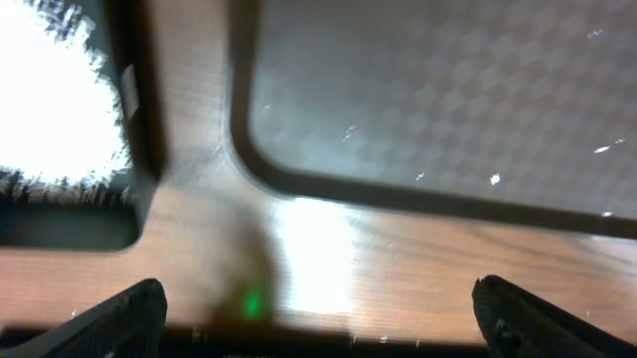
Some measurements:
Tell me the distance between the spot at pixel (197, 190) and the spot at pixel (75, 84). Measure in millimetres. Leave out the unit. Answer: 90
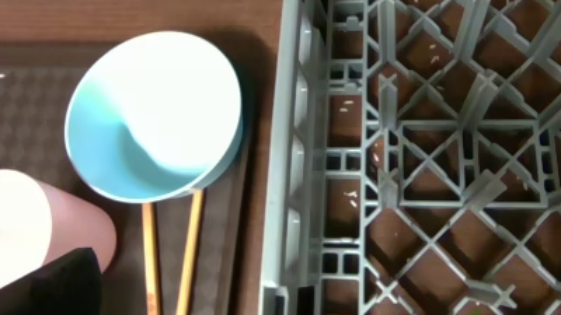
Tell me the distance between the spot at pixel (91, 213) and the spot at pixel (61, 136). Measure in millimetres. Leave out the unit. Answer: 94
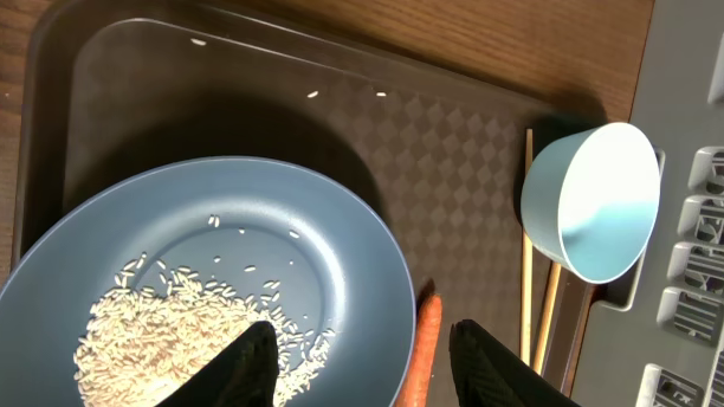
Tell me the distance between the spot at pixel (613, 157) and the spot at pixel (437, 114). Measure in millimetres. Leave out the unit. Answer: 161
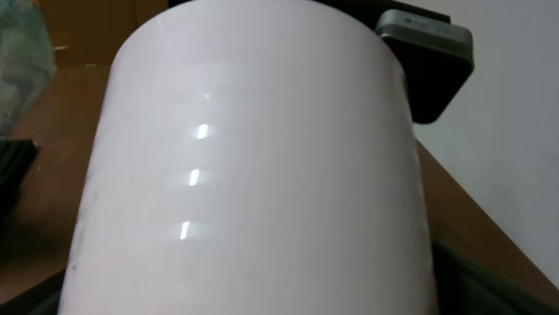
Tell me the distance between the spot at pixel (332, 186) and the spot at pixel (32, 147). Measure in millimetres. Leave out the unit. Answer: 656
